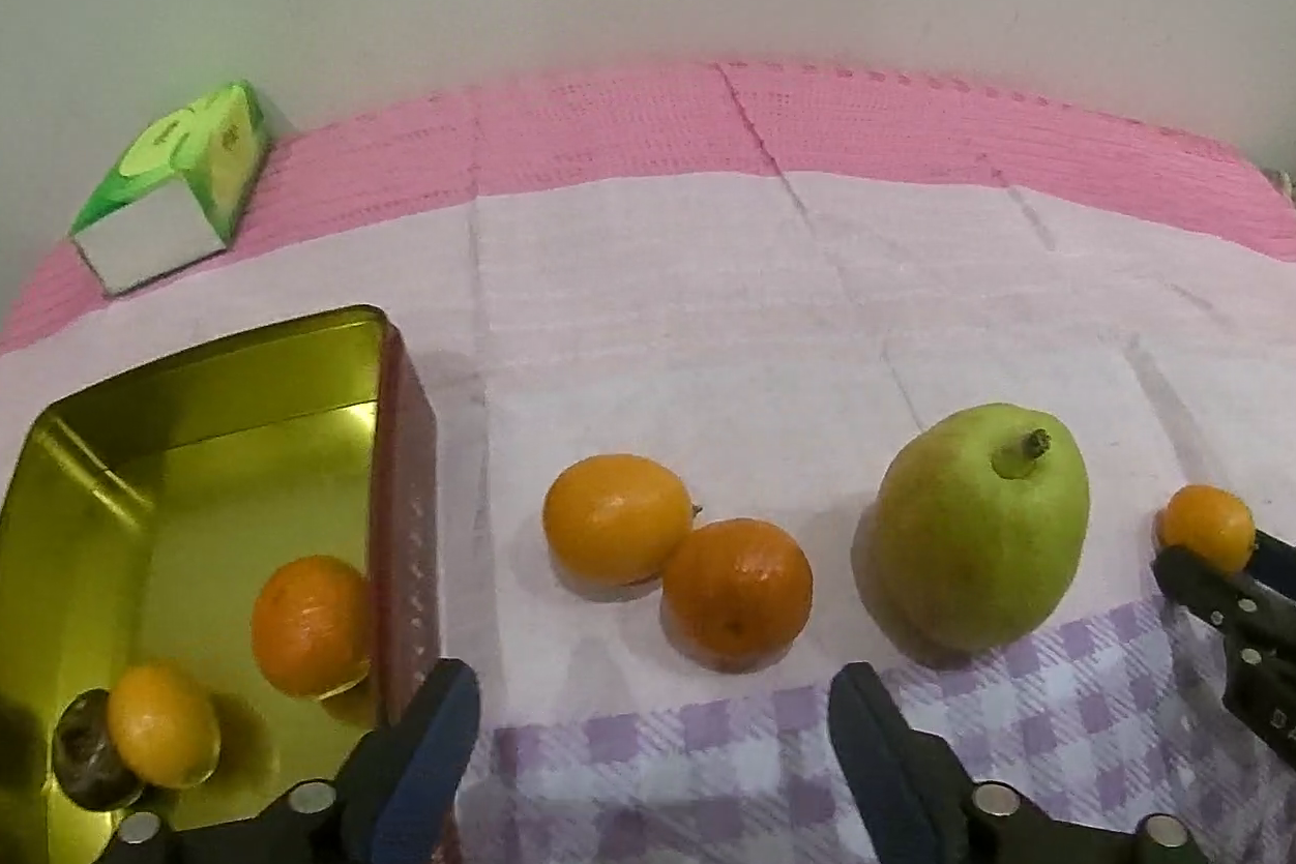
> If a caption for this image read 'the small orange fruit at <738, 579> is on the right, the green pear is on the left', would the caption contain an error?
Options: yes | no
yes
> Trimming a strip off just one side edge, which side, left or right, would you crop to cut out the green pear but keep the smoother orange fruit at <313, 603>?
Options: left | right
right
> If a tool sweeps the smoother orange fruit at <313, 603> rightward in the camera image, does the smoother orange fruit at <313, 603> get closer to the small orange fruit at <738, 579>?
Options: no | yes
yes
